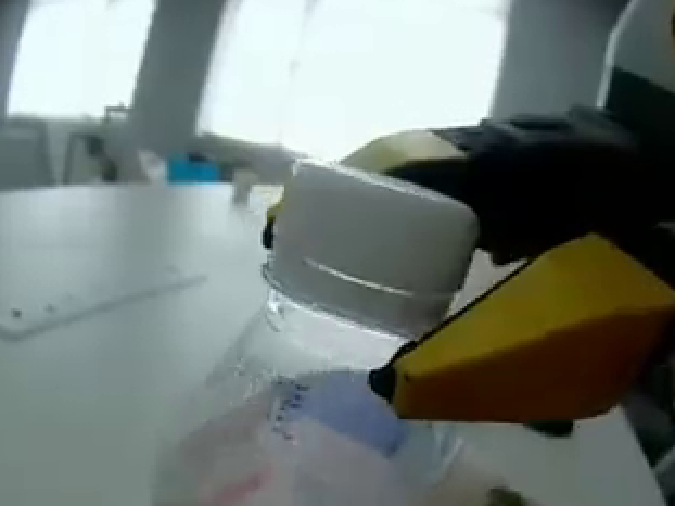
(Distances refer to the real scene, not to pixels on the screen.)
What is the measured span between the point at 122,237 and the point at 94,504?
0.530 m

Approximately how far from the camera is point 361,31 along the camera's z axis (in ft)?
8.294

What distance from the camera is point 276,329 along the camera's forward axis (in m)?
0.078

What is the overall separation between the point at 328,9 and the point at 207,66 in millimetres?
876

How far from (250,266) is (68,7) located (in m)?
3.916

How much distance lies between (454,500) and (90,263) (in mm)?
491

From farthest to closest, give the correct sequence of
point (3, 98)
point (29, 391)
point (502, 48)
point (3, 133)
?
point (3, 98)
point (502, 48)
point (3, 133)
point (29, 391)

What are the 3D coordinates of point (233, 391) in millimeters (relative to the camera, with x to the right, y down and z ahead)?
(-19, 25, 79)

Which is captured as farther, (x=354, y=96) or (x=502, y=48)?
(x=354, y=96)

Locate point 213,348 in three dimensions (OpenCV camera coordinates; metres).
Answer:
(-0.107, 0.082, 0.382)

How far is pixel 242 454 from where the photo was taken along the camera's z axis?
0.073 meters

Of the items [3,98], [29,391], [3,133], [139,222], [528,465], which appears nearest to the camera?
[29,391]

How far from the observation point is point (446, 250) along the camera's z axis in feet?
0.236

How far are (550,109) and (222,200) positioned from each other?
6.187ft

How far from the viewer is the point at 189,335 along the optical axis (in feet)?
1.293

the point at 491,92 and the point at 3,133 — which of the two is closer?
the point at 3,133

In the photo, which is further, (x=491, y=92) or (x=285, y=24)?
(x=285, y=24)

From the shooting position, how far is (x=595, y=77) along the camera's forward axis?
2.113 meters

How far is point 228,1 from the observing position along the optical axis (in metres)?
2.711

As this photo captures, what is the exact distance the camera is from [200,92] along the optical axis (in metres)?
2.837

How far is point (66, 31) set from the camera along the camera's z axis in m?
3.129

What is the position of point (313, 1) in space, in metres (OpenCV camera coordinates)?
(-0.096, -1.583, 2.575)

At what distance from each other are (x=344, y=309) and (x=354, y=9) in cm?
286.5
